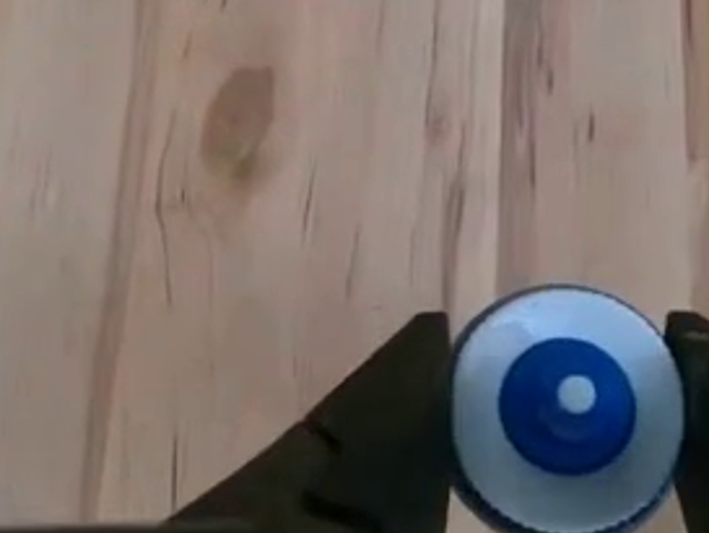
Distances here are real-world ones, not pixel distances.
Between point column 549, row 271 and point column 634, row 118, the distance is 42 mm.
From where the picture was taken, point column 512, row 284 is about 190 mm away.
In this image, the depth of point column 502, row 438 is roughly 91 mm.
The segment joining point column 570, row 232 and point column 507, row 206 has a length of 16 mm.
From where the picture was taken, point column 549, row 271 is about 188 mm away.
